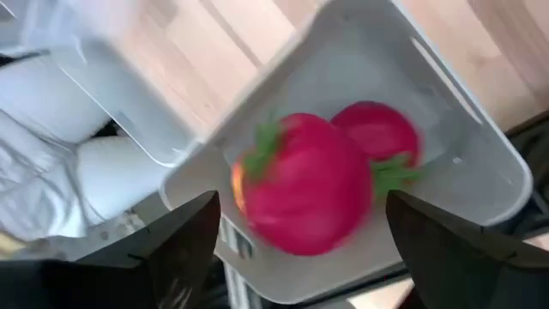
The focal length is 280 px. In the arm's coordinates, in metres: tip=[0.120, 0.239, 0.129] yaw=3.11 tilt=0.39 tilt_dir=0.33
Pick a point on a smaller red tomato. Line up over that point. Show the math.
Smaller red tomato: pixel (377, 133)
Going straight down, the gripper lands at: (346, 119)
Offset right in the picture ≈ 0.021 m
Offset up in the picture ≈ -0.004 m
Picture right, in the arm's axes = (cos(yaw), sin(yaw)) = (cos(3.11), sin(3.11)) = (-1.000, 0.032)
Picture up, in the arm's axes = (-sin(yaw), cos(yaw)) = (-0.032, -1.000)
Move = offset right * picture right + offset up * picture up = 0.021 * (-1.000, 0.032) + (-0.004) * (-0.032, -1.000) = (-0.021, 0.005) m
Goal = tip + move = (0.120, 0.239) + (-0.021, 0.005) = (0.099, 0.244) m
Length of the move = sqrt((-0.021)^2 + 0.005^2) = 0.022 m
Already lined up (within 0.02 m)? 0.022 >= 0.02, so no
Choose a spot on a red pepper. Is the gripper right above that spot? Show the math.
Red pepper: pixel (299, 185)
Going straight down, the gripper lands at: (346, 119)
Offset right in the picture ≈ -0.013 m
Offset up in the picture ≈ -0.015 m
Picture right, in the arm's axes = (cos(yaw), sin(yaw)) = (cos(3.11), sin(3.11)) = (-1.000, 0.032)
Picture up, in the arm's axes = (-sin(yaw), cos(yaw)) = (-0.032, -1.000)
Move = offset right * picture right + offset up * picture up = -0.013 * (-1.000, 0.032) + (-0.015) * (-0.032, -1.000) = (0.013, 0.015) m
Goal = tip + move = (0.120, 0.239) + (0.013, 0.015) = (0.133, 0.254) m
Length of the move = sqrt(0.013^2 + 0.015^2) = 0.01985 m
Lined up (within 0.02 m)? 0.01985 < 0.02, so yes
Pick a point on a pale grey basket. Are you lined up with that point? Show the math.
Pale grey basket: pixel (480, 147)
Going straight down, the gripper lands at: (346, 119)
Offset right in the picture ≈ 0.083 m
Offset up in the picture ≈ -0.007 m
Picture right, in the arm's axes = (cos(yaw), sin(yaw)) = (cos(3.11), sin(3.11)) = (-1.000, 0.032)
Picture up, in the arm's axes = (-sin(yaw), cos(yaw)) = (-0.032, -1.000)
Move = offset right * picture right + offset up * picture up = 0.083 * (-1.000, 0.032) + (-0.007) * (-0.032, -1.000) = (-0.083, 0.010) m
Goal = tip + move = (0.120, 0.239) + (-0.083, 0.010) = (0.037, 0.249) m
Length of the move = sqrt((-0.083)^2 + 0.010^2) = 0.084 m
Lined up (within 0.02 m)? 0.084 >= 0.02, so no
